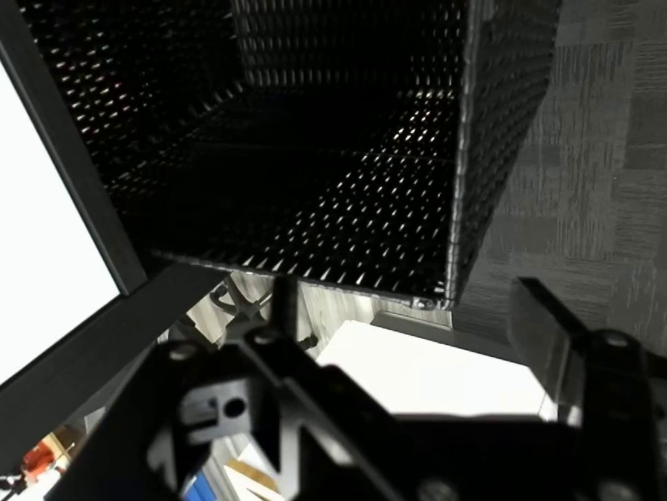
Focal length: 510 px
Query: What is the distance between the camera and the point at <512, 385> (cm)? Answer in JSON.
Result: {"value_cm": 177.9}
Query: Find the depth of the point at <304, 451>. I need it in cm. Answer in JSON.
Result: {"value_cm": 10.1}
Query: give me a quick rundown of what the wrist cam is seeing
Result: The view is tilted, with a dark woven or perforated open container filling the top and a grey patterned surface to the right. Black gripper parts cover the bottom, with a bright white panel at left and another white surface lower down. There's some colourful clutter in the bottom-left corner, with red and blue bits.
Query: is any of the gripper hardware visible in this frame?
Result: Yes, along the bottom edge.
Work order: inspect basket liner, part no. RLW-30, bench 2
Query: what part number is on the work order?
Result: RLW-30
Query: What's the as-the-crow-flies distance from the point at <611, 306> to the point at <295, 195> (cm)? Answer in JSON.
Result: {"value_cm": 158.3}
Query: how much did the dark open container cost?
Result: Can't tell the price from a photo.
